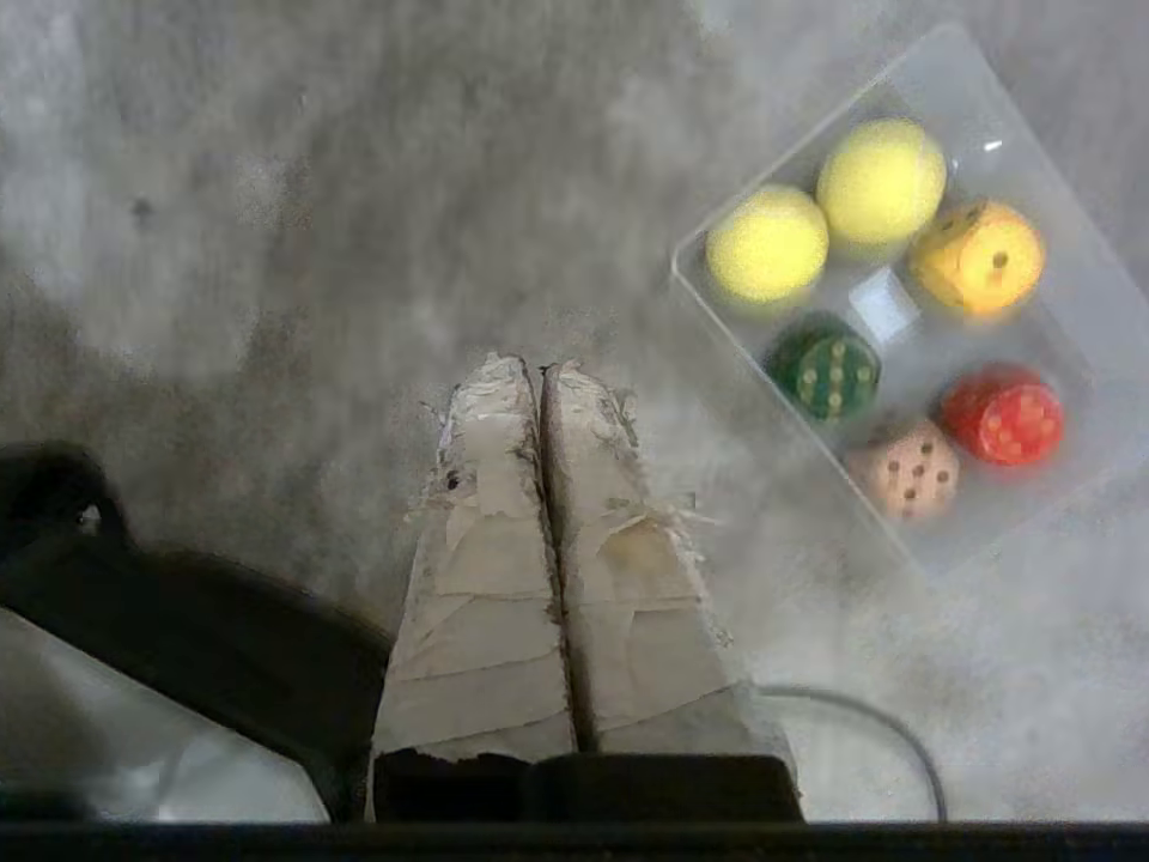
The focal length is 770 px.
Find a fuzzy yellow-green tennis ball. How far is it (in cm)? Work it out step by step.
Location: (766, 247)
Endpoints: (736, 208), (806, 289)
Size in the image = √((806 − 736)² + (289 − 208)²) = 107 px
True size ≈ 6.2 cm
Distance from the camera = focal length × true size ÷ size in the image = 770 × 6.2 ÷ 107 = 44.6 cm
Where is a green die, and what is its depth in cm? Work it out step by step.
Location: (825, 363)
Endpoints: (788, 331), (865, 408)
Size in the image = √((865 − 788)² + (408 − 331)²) = 109 px
True size ≈ 6.3 cm
Distance from the camera = focal length × true size ÷ size in the image = 770 × 6.3 ÷ 109 = 44.5 cm
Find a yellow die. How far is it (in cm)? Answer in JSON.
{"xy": [978, 259], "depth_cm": 42.4}
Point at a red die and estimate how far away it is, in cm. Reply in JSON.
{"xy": [1005, 420], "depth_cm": 45.0}
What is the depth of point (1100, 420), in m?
0.46
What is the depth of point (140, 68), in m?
0.47
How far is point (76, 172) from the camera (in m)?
0.49
